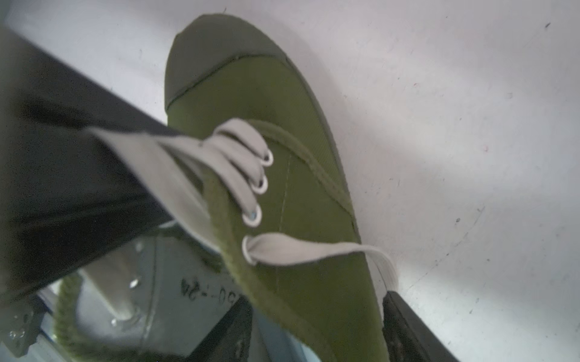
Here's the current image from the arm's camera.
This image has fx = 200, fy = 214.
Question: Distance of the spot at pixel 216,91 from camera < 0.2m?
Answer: Yes

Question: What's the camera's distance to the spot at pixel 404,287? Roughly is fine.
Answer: 13cm

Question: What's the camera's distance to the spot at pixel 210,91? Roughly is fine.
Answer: 10cm

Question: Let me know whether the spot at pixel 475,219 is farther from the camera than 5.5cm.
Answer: Yes

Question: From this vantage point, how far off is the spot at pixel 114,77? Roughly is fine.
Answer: 20cm

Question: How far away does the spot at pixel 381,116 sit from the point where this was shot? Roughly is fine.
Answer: 14cm

